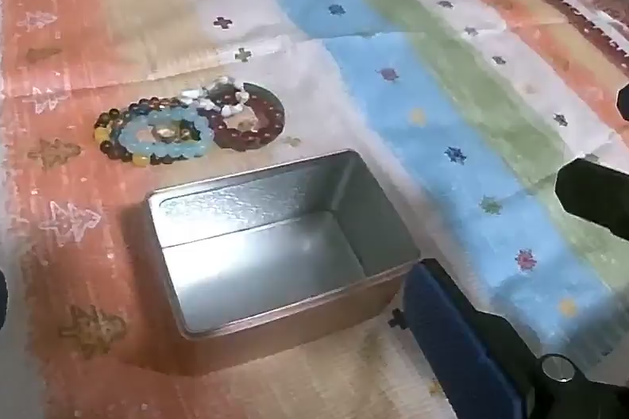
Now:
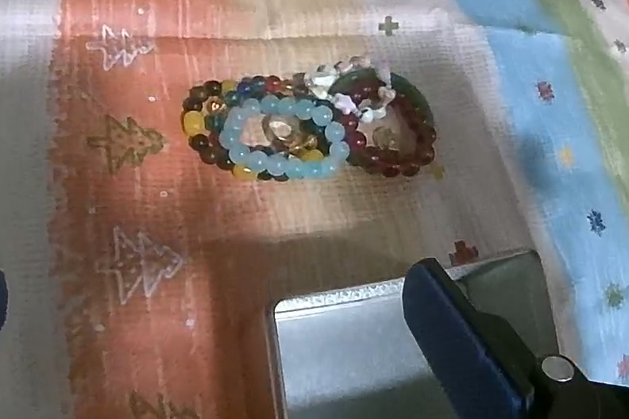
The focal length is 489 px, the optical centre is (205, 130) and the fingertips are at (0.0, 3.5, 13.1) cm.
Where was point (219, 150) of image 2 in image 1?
[120, 148]
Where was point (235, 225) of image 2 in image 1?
[136, 193]
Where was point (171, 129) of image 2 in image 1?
[85, 142]
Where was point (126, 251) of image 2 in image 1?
[60, 215]
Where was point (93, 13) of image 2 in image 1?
[25, 80]
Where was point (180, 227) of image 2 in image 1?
[97, 197]
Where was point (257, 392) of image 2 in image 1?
[164, 300]
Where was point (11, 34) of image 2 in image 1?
out of view
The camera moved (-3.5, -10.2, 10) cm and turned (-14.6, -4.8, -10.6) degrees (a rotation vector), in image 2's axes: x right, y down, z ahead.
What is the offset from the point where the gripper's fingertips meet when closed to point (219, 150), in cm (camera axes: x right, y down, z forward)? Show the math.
Same point in image 1: (120, 148)
Lens distortion: small
Without the rotation = (120, 148) rotated by (14.6, 4.8, 10.6) degrees = (170, 10)
Shift in y = 10 − 150 = -140 px
Pixels from centre = 10 − 130 = -120 px
Depth = (focal length × move down − pixels from centre × move ahead) / shift = (489 × (-10.2) − (-120) × 10) / (-140) = (-4987.8 − (-1200)) / (-140) = -3787.8 / (-140) = 27.1 cm
Right of the camera = (x − centre x) × depth / focal length = (219 − 205) × 27.1 / 489 = 0.8 cm
Down from the camera = (y − centre y) × depth / focal length = (150 − 130) × 27.1 / 489 = 1.1 cm
From the fingertips = (right, down, depth) − fingertips = (0.8, 1.1, 27.1) − (0.0, 3.5, 13.1) = (0.8, -2.4, 14.0) cm
If I closed now, would that point be between the fingertips? no
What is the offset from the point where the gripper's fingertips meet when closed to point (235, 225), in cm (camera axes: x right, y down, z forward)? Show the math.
Same point in image 1: (136, 193)
Lens distortion: small
Without the rotation = (136, 193) rotated by (14.6, 4.8, 10.6) degrees = (178, 58)
Shift in y = 58 − 225 = -167 px
Pixels from centre = 58 − 130 = -72 px
Depth = (focal length × move down − pixels from centre × move ahead) / shift = (489 × (-10.2) − (-72) × 10) / (-167) = (-4987.8 − (-720)) / (-167) = -4267.8 / (-167) = 25.6 cm
Right of the camera = (x − centre x) × depth / focal length = (235 − 205) × 25.6 / 489 = 1.6 cm
Down from the camera = (y − centre y) × depth / focal length = (225 − 130) × 25.6 / 489 = 5.0 cm
From the fingertips = (right, down, depth) − fingertips = (1.6, 5.0, 25.6) − (0.0, 3.5, 13.1) = (1.6, 1.5, 12.5) cm
If I closed now, would that point be between the fingertips? no
